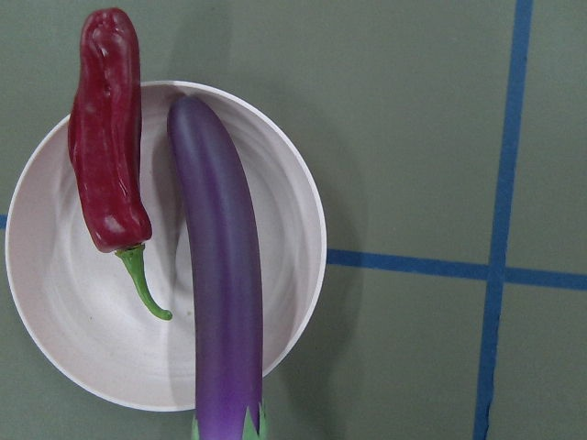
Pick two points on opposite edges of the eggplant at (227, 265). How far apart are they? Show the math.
Actual span ≈ 3.8 cm
Endpoints: (192, 269), (260, 263)
Span in the image = sqrt((260 - 192)^2 + (269 - 263)^2) = 68 px
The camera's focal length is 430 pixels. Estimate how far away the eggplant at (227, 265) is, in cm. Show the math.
Distance = focal length * actual span / span in the image = 430 * 3.8 / 68 = 24.0 cm
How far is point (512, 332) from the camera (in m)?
0.259
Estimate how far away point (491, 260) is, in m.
0.261
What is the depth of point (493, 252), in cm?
26.1
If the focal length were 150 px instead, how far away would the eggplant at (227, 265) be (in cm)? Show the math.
Distance = focal length * actual span / span in the image = 150 * 3.8 / 68 = 8.4 cm
